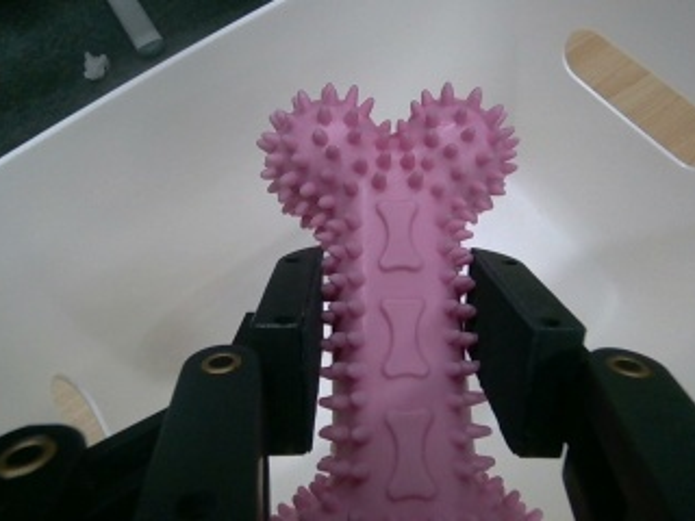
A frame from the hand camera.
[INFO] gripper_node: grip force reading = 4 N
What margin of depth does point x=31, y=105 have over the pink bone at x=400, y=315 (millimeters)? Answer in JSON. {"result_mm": 1096}
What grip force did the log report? The log reported a grip force of 4 N.
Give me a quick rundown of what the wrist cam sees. A black two-jaw gripper is around a pink, bone-shaped toy covered in small spikes. Behind it is a smooth white bin with slotted openings that show a light wood surface. A dark surface with a few pale bits on it is visible past the bin's edge at the top left.
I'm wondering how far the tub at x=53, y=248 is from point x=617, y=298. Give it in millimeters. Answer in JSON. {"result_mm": 274}
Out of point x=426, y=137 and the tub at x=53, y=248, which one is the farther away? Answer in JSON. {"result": "tub at x=53, y=248"}
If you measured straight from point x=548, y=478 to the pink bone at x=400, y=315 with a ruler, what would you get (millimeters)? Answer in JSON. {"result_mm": 204}
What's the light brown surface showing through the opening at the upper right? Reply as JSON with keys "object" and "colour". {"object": "wood surface seen through a slot in the bin", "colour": "light brown"}
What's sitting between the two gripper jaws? A pink spiky bone-shaped toy is between the jaws.
